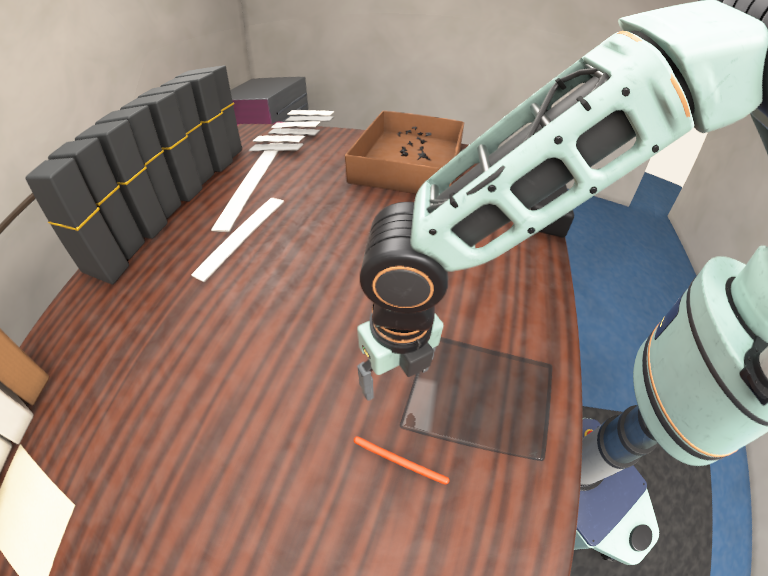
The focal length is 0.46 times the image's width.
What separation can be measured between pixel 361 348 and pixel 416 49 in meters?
2.47

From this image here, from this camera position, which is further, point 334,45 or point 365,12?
point 334,45

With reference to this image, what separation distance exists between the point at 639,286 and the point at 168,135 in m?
2.52

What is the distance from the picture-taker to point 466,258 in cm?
25.6

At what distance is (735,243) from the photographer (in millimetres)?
1476

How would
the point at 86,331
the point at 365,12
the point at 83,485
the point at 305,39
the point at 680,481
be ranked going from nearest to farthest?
the point at 83,485
the point at 86,331
the point at 680,481
the point at 365,12
the point at 305,39

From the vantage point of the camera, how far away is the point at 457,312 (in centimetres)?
72.0

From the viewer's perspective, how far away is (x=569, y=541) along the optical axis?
15.95 inches

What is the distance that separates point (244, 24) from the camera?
2147 millimetres

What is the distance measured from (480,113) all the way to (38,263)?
9.840 ft

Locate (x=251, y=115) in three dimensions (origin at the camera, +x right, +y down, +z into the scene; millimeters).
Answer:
(-883, -1149, 2022)

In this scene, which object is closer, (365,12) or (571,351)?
(571,351)

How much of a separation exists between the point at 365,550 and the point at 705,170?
10.544ft

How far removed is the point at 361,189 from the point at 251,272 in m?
0.43

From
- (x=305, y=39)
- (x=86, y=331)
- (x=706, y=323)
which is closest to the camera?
(x=706, y=323)

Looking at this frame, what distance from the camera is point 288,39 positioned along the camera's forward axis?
221.2 centimetres

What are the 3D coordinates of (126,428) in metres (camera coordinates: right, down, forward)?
(-0.502, 0.274, 0.513)

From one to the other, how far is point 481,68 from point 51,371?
2.77 meters

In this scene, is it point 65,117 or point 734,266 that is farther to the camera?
point 65,117

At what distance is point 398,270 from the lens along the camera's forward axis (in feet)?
0.87

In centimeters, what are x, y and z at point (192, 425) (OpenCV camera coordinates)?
(-34.8, 25.0, 53.7)

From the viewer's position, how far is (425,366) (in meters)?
0.38

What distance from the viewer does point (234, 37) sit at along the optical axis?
2.12 m
